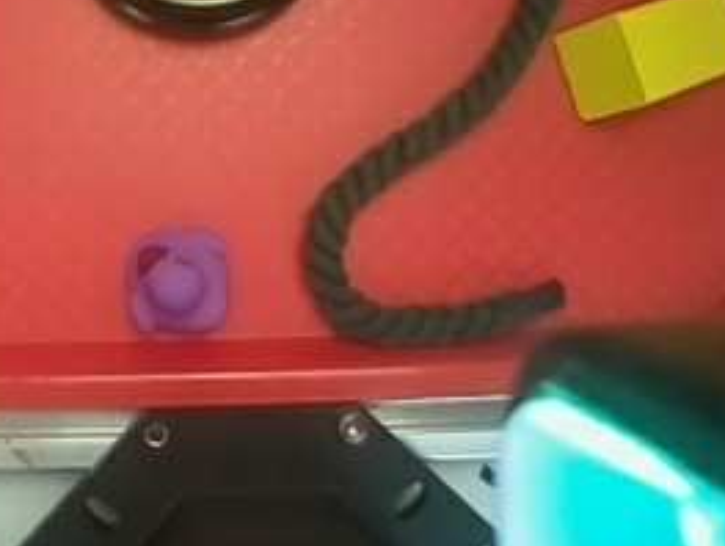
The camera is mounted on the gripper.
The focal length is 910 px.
Prompt: Distance of the point at [519, 51] relative to the point at [175, 155], in inches?
Response: 4.8 inches

Prompt: At which pixel can you see the block, and how far away, in inches?
Response: [651, 53], 12.3 inches

Prompt: dist the point at [398, 188] to the point at [238, 37], in inches?
Response: 2.9 inches

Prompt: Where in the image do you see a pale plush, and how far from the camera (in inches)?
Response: not in this picture

